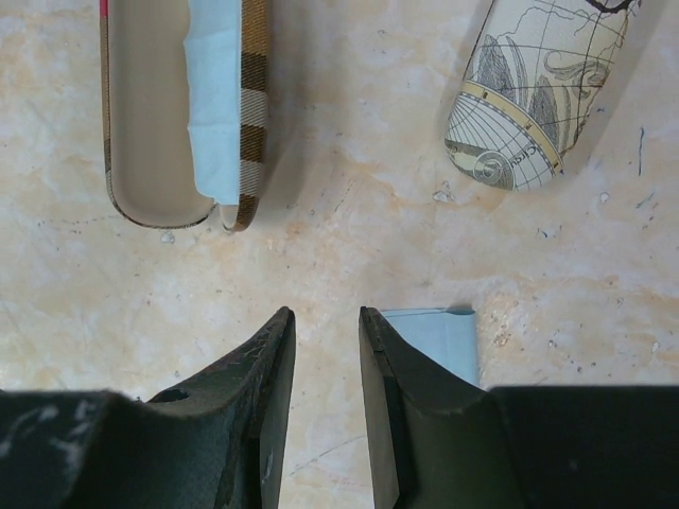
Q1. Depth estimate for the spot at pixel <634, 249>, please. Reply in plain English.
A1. The depth of the spot at pixel <634, 249> is 8.5 inches.

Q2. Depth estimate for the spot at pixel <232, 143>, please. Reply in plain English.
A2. The depth of the spot at pixel <232, 143> is 9.2 inches.

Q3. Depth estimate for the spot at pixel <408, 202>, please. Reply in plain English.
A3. The depth of the spot at pixel <408, 202> is 9.3 inches.

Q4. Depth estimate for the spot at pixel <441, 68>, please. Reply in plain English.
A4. The depth of the spot at pixel <441, 68> is 8.9 inches.

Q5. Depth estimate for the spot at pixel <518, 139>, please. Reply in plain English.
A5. The depth of the spot at pixel <518, 139> is 7.5 inches.

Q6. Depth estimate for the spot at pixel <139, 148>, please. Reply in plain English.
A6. The depth of the spot at pixel <139, 148> is 8.7 inches.

